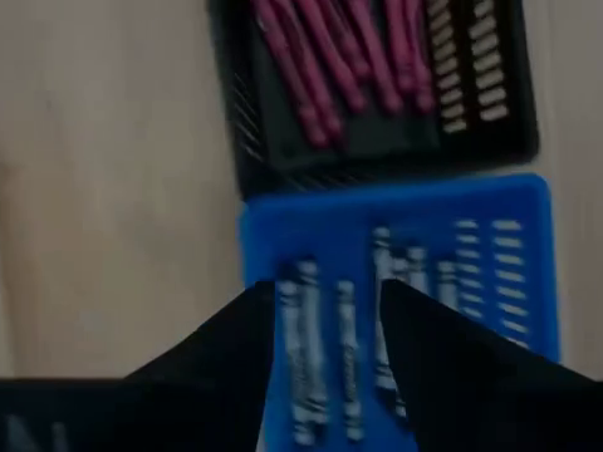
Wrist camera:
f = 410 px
(1) From the camera's point of view, is the spot at pixel (528, 333) or the spot at pixel (586, 323) farther away?
Solution: The spot at pixel (586, 323), it's more distant.
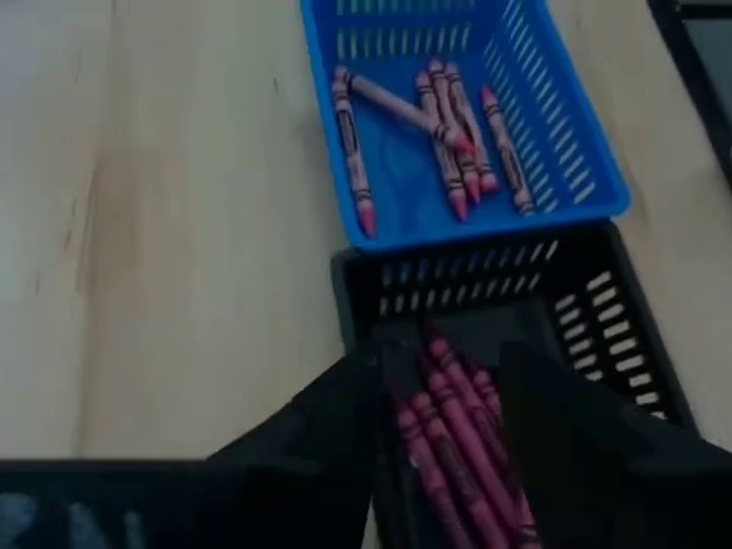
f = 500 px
(2) From the camera's point of view, is the spot at pixel (458, 348) or the spot at pixel (624, 22) farther away?
Solution: The spot at pixel (624, 22), it's more distant.
